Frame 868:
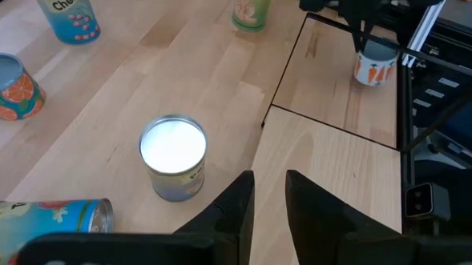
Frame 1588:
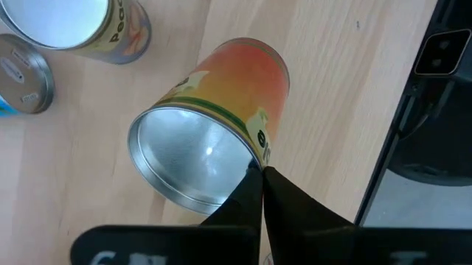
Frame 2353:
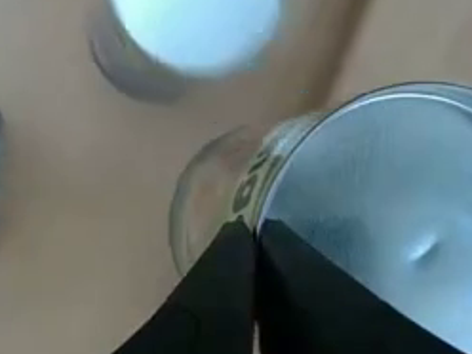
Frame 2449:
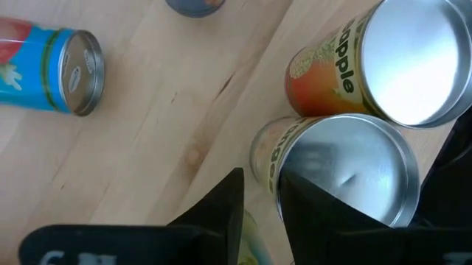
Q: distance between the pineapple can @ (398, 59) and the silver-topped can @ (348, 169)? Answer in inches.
2.2 in
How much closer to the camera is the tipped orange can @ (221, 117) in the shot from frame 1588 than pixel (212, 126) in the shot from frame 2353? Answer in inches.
9.2 in
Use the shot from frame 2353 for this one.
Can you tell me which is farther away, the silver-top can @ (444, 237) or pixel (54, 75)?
pixel (54, 75)
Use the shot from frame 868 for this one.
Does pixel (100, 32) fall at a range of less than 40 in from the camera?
yep
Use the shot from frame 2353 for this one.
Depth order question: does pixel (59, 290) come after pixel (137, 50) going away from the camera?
yep
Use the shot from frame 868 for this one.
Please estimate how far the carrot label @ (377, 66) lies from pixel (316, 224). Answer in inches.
17.4 in
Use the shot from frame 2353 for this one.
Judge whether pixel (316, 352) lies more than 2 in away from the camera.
yep
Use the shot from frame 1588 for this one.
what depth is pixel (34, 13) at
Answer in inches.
5.6 in
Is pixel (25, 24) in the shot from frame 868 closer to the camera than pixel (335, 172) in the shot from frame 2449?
nope
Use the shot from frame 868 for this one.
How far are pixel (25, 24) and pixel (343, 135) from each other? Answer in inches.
21.2 in
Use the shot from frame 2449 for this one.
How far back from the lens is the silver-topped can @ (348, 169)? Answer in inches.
4.5 in
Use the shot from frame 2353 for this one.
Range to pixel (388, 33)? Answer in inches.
12.2 in
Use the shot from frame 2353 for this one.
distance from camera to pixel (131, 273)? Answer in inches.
12.5 in
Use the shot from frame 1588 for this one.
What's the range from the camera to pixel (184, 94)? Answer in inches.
4.0 in
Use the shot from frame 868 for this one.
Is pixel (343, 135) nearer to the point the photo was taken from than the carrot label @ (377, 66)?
yep
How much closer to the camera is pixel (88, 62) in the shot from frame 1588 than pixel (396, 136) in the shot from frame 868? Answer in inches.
7.9 in
